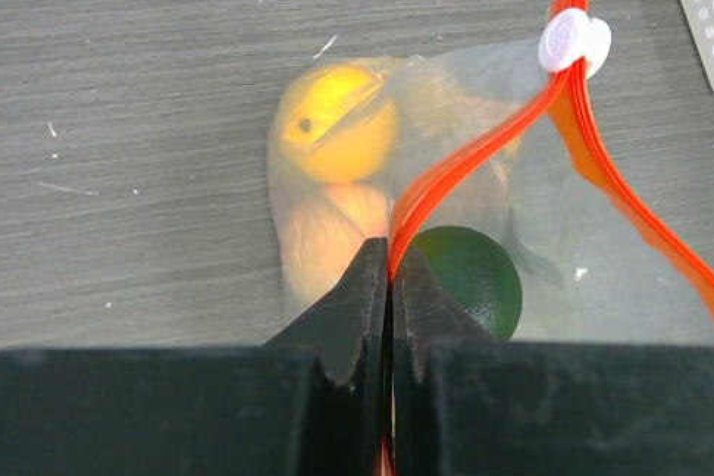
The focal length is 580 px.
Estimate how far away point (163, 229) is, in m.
0.37
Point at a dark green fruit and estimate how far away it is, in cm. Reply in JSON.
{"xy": [475, 269], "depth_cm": 26.8}
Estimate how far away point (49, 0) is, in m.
0.38
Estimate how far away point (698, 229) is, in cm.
42.9
